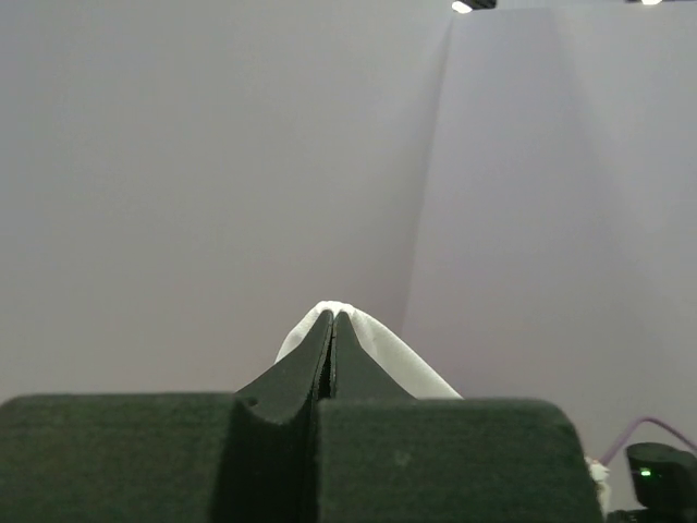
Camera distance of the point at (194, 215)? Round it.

It's 57 centimetres away.

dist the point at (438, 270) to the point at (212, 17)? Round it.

Approximately 66 centimetres.

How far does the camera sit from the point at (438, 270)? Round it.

Somewhere near 97 centimetres.

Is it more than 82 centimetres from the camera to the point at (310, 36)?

no

